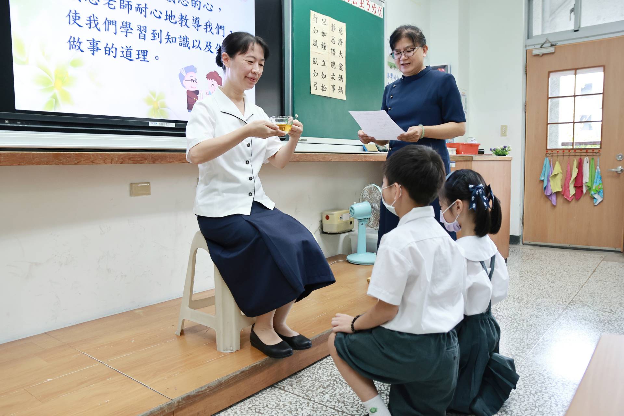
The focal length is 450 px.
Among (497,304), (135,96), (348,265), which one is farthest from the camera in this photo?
(348,265)

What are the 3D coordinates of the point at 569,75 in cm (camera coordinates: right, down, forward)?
(266, -137, 469)

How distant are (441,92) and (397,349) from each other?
1.28m

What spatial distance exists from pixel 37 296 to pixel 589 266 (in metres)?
3.98

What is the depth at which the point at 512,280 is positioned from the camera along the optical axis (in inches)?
132

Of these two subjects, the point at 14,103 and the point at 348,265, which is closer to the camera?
the point at 14,103

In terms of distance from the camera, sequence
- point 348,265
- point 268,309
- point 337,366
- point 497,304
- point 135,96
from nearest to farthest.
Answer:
point 337,366, point 268,309, point 135,96, point 497,304, point 348,265

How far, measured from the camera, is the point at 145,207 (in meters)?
2.32

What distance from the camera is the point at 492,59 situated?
199 inches

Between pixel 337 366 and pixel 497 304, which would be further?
pixel 497 304

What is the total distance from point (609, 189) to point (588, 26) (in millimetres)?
1661

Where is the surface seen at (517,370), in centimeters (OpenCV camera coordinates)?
(83, 66, 184)

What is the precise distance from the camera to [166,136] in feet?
7.54

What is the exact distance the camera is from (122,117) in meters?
2.12

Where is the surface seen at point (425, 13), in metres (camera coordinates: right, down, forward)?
(1.25, -2.14, 5.01)

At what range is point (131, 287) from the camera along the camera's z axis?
2.28 metres

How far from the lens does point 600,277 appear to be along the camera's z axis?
11.2 ft

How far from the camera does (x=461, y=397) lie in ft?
4.95

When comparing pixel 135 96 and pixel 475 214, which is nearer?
pixel 475 214

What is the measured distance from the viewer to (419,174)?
1.31 metres

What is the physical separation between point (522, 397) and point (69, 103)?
214 centimetres

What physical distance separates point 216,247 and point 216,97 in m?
0.59

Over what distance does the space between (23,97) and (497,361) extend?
203 centimetres
